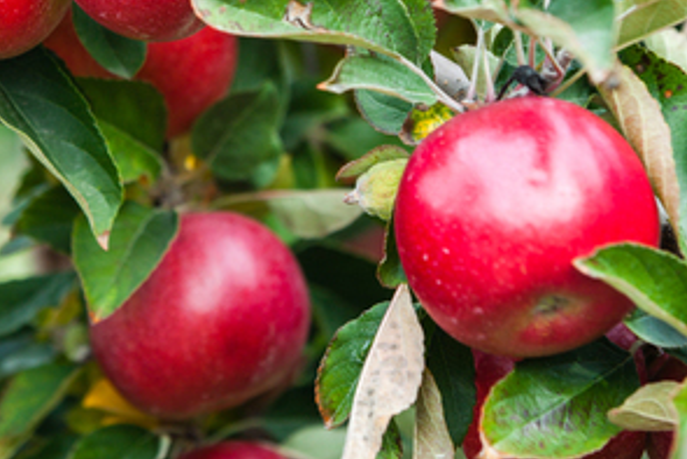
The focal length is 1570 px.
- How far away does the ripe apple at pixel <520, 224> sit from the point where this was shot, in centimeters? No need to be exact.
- Around 42 centimeters.
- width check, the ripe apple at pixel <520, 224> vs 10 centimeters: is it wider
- nope
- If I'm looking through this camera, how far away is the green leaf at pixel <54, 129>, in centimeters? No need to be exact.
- It's about 52 centimeters away.
